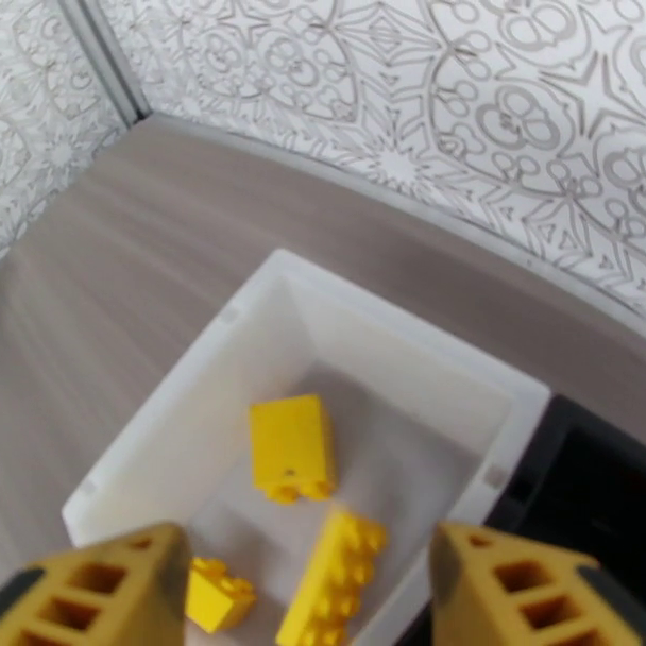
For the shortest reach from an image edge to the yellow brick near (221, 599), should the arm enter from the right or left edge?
left
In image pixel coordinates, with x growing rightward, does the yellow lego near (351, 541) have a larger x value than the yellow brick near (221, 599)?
yes
